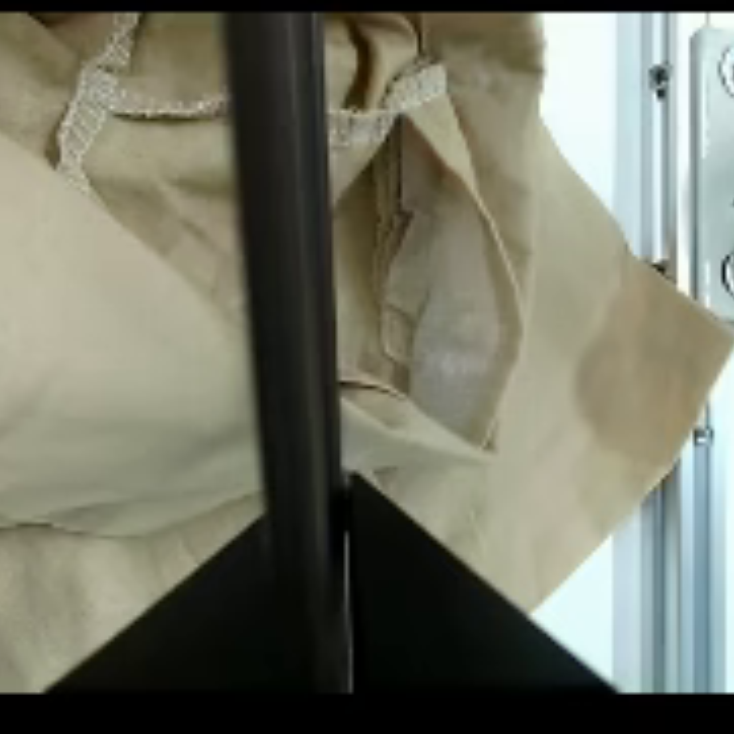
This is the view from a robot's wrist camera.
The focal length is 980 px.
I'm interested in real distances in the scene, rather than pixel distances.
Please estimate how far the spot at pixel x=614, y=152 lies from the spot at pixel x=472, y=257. 4.7 inches
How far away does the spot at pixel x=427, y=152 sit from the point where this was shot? 9.4 inches
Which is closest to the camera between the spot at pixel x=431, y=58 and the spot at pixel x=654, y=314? The spot at pixel x=431, y=58
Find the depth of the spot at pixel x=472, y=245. 9.2 inches
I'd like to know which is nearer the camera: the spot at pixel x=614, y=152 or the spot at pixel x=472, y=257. The spot at pixel x=472, y=257
